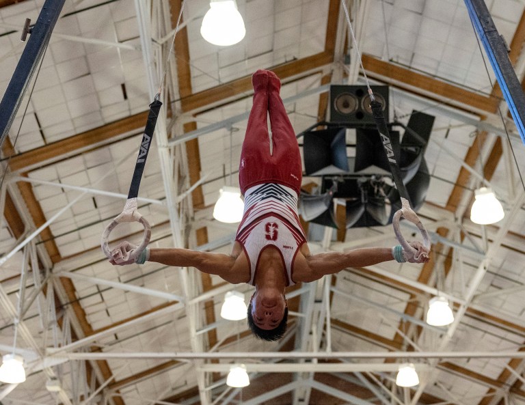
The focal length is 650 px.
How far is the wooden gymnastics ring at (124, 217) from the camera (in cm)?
341.4
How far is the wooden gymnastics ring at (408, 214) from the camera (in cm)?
343.4
